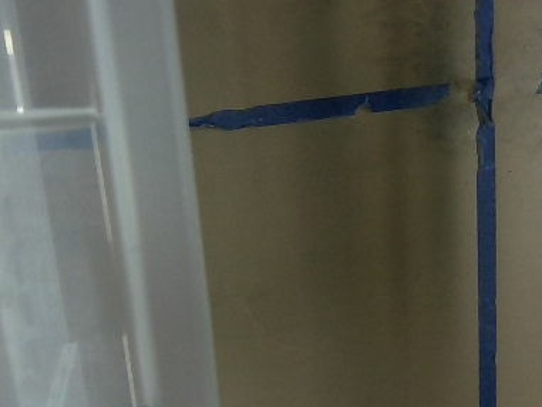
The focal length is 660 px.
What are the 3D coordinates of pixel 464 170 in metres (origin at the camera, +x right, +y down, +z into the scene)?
(0.098, -0.017, 0.327)

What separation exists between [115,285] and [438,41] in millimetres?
195

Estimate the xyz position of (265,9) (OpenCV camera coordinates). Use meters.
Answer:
(-0.003, -0.088, 0.296)

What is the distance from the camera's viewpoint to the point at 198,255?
32.8 centimetres

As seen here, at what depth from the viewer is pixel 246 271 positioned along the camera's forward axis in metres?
0.333

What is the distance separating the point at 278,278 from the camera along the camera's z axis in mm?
335

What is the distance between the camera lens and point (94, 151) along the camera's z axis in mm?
308

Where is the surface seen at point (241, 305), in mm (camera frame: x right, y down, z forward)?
(-15, 52, 338)

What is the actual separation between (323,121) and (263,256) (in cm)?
7.4

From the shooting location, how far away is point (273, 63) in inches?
11.94

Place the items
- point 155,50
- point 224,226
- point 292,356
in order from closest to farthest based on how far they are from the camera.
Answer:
point 155,50
point 224,226
point 292,356

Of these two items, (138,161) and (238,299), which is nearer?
(138,161)

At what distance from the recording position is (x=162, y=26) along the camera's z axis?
294 mm

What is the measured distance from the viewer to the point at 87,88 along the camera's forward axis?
29.9 centimetres

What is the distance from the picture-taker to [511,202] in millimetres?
334

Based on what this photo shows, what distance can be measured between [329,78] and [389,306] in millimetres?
124

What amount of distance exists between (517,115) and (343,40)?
0.096m

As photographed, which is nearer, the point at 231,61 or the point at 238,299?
the point at 231,61

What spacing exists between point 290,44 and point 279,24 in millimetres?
10

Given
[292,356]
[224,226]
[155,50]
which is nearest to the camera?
[155,50]

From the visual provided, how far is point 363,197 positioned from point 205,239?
0.265 ft

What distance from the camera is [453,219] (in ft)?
1.097
